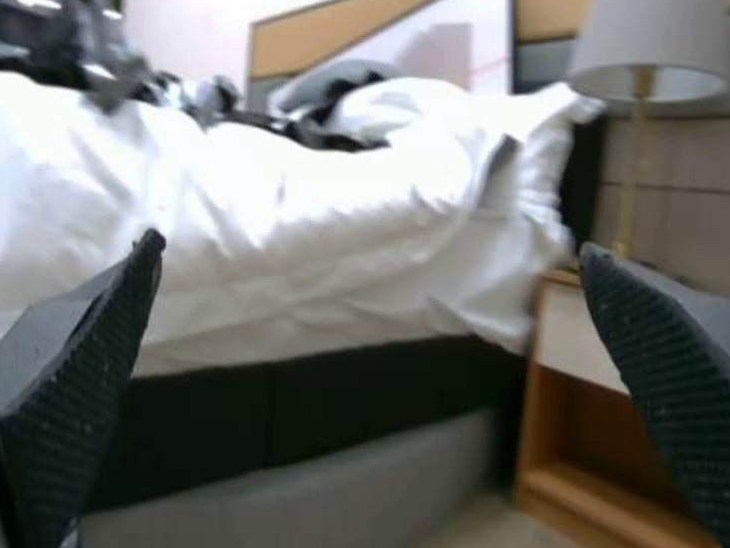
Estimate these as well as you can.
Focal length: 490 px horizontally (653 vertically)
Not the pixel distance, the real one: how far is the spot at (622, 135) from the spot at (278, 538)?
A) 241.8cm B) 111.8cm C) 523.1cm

B)

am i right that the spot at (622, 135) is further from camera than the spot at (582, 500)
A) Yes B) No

A)

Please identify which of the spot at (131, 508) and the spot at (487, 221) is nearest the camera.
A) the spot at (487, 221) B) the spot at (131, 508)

B)

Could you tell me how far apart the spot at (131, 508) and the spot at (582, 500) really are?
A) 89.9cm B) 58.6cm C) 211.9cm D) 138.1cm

A)

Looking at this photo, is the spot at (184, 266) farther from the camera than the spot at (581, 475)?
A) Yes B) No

B)

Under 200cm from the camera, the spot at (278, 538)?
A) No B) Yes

B)

